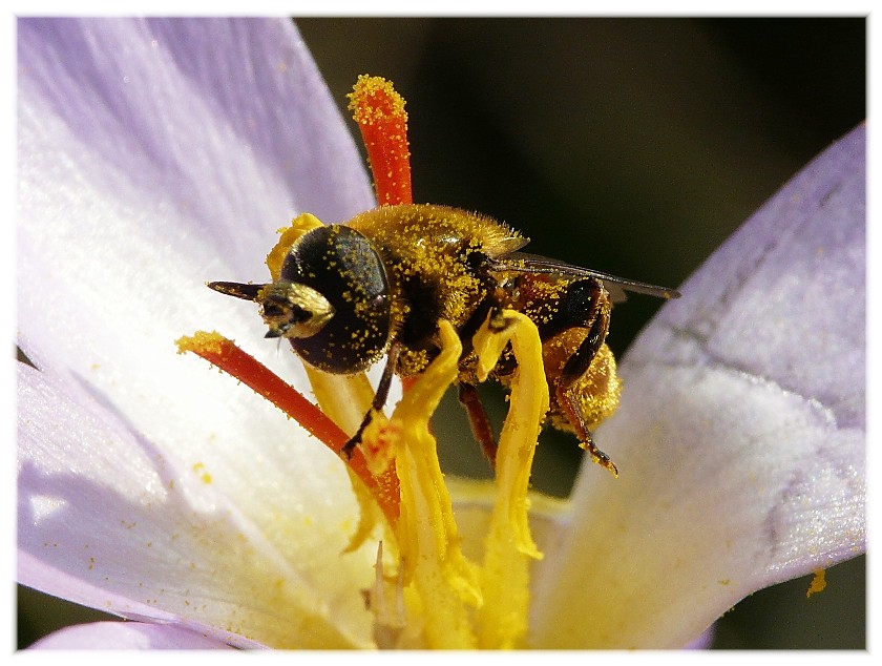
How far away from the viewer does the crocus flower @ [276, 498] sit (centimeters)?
4.8 cm
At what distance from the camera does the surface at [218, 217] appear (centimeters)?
4.8 cm
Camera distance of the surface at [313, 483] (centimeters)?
4.8 cm
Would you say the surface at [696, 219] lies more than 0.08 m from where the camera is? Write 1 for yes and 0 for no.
0
